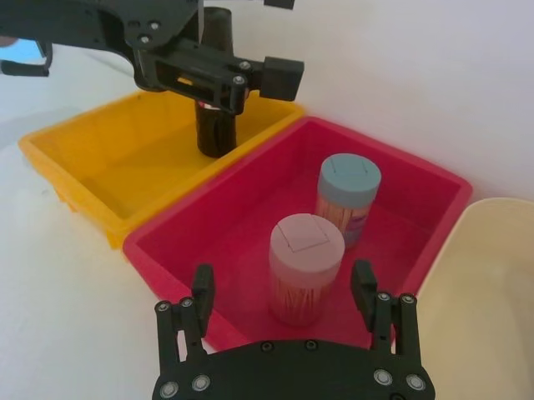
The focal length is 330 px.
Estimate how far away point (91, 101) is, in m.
0.475
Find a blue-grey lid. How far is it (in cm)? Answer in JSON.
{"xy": [349, 179], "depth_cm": 25.9}
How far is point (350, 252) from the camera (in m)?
0.306
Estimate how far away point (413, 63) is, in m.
0.274
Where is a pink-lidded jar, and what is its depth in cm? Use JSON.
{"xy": [306, 252], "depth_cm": 20.8}
